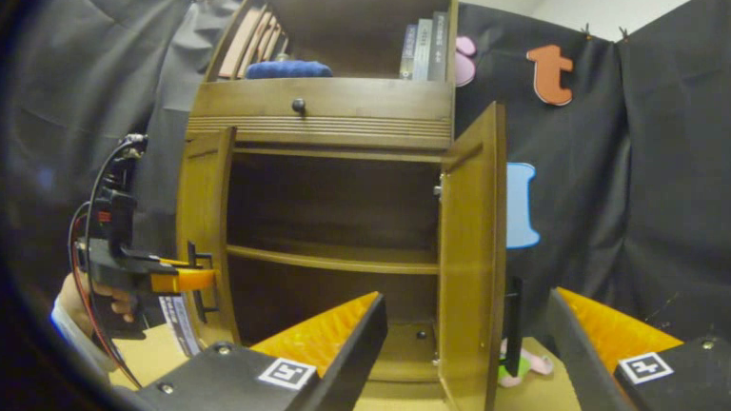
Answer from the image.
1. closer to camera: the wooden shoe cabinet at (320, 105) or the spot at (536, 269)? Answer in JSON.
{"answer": "wooden shoe cabinet at (320, 105)"}
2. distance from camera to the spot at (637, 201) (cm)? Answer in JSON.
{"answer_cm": 74.3}
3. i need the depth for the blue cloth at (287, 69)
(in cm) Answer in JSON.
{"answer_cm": 59.5}
